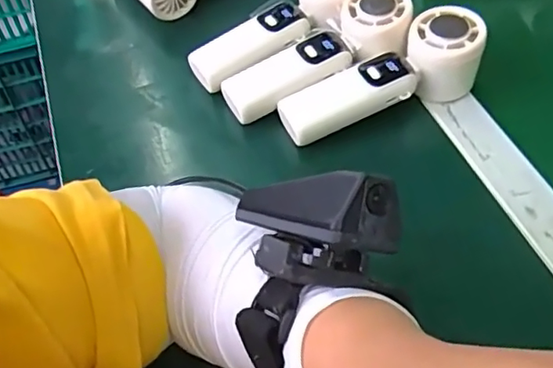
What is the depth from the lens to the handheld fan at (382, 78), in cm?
44.7
